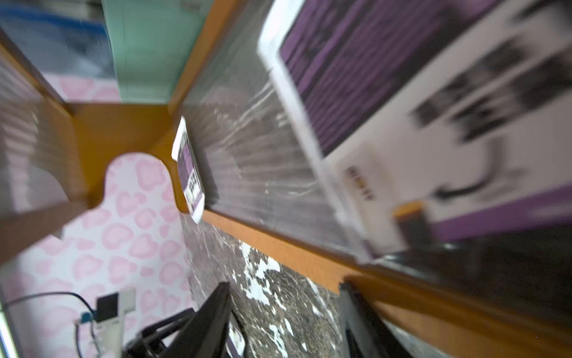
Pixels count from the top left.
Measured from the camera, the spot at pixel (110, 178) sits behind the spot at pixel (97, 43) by 25.6 centimetres.
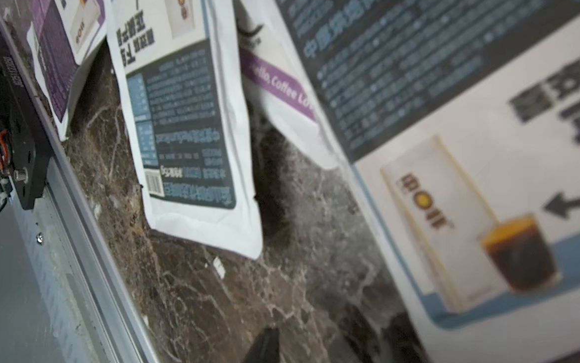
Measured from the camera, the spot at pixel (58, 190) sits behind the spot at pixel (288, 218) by 16.2 centimetres.
